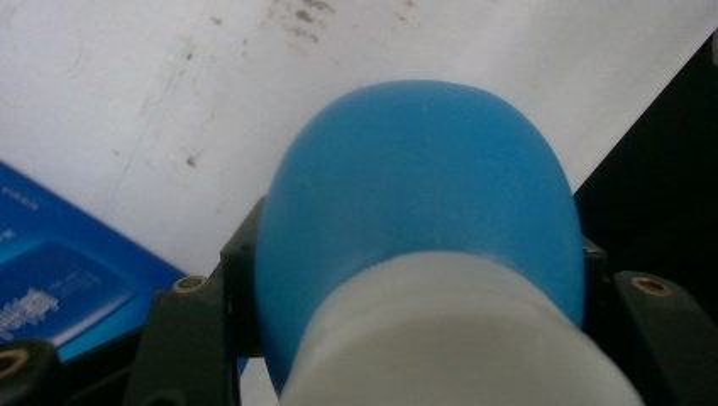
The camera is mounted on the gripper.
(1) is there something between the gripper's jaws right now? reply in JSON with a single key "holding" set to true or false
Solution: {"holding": true}
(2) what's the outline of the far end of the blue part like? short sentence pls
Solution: It's rounded, like a smooth dome.
(3) Measure the spot at pixel (61, 339) to the spot @ (60, 279), straight line. (in centimetres) Leave out the unit.
Solution: 4.5
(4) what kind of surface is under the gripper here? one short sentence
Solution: It's a whitish surface with some dark specks and smudges.
(5) Camera-wise, the spot at pixel (666, 303) or the spot at pixel (292, 31), which is closer?
Solution: spot at pixel (666, 303)
(6) From this vantage point, how far off is the spot at pixel (44, 120), in centimetres? Leave out the unit.
Solution: 27.3
